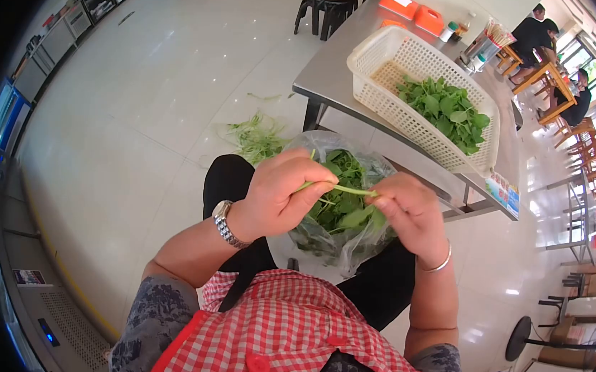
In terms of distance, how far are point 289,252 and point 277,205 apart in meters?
0.719

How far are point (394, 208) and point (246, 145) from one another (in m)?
0.861

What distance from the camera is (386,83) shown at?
49.9 centimetres

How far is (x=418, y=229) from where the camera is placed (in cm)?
21.9

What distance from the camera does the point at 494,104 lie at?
387 millimetres

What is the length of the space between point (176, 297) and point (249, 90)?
3.842ft

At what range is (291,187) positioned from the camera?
198 mm

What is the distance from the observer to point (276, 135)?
1.048 metres

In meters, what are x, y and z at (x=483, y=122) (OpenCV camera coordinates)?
(0.461, -0.173, 0.392)

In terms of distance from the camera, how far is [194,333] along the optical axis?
16.0cm

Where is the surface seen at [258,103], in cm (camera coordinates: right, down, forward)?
(-21.6, -44.5, 111.7)

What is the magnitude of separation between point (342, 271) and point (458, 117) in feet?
1.539

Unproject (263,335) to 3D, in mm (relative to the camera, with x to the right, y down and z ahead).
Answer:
(-40, 158, 193)

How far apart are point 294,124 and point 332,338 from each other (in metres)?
1.027

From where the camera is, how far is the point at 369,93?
409 mm

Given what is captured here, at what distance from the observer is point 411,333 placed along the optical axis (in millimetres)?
299

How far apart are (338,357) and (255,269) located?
0.297m

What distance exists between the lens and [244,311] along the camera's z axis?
23.1 cm
